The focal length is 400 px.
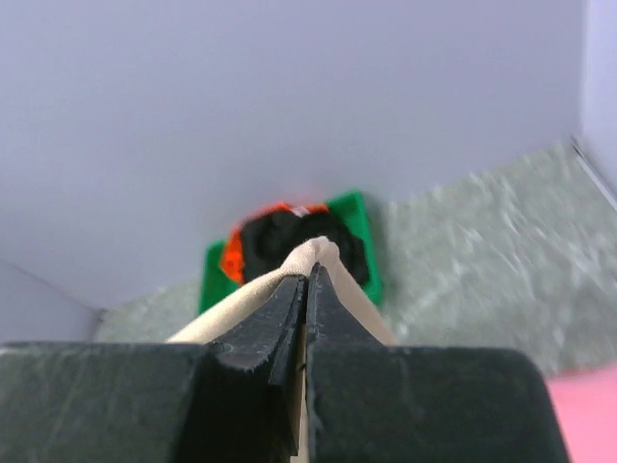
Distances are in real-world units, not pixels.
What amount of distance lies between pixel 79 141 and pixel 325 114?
419 mm

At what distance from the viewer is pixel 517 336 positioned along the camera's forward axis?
0.567m

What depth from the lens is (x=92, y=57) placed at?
1.891 feet

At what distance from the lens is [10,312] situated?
0.887 metres

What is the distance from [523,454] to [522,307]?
2.110ft

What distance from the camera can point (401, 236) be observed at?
76.2cm

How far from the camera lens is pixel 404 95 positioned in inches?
25.25

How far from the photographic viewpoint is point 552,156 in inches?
27.84

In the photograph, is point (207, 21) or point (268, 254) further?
point (268, 254)

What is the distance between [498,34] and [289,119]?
13.47 inches

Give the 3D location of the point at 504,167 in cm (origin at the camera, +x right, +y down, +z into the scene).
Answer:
(37.1, -12.1, 74.1)

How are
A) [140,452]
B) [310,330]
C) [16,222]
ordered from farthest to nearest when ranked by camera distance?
1. [16,222]
2. [310,330]
3. [140,452]

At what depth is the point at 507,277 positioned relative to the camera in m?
0.622

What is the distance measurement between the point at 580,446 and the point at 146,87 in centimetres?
73.4

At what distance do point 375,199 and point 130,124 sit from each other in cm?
47.0

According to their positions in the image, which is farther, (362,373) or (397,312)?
(397,312)

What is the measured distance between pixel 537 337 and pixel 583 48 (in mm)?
439

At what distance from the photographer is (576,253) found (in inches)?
23.36

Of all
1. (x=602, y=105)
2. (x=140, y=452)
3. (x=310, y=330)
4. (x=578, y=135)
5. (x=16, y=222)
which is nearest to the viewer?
(x=140, y=452)

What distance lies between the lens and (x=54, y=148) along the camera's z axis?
691mm

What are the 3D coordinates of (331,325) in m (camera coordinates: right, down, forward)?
(0.005, 0.021, 0.088)

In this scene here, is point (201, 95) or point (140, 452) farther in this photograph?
point (201, 95)

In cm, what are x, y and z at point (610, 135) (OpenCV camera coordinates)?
(46.9, -15.0, 59.7)
